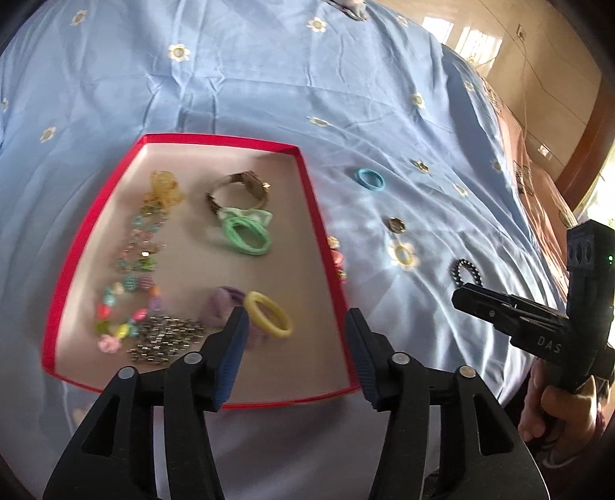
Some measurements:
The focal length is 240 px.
Q1. What's the range from the camera to the spot at pixel (178, 258)? Use cm.
A1. Roughly 17.8 cm

Q2. So how far away from us is the spot at pixel (478, 162) in this picture? Use cm.
A2. Roughly 51.7 cm

Q3. As seen in the photo, which lies farther from the camera: the spot at pixel (321, 325) or the spot at pixel (349, 414)?
A3. The spot at pixel (321, 325)

Q4. How far is the spot at pixel (230, 249) from me, looking through this camera? Use cm.
A4. Roughly 19.7 cm

Q5. Next: the spot at pixel (328, 335) or the spot at pixel (217, 60), which is closer to the camera?
A5. The spot at pixel (328, 335)

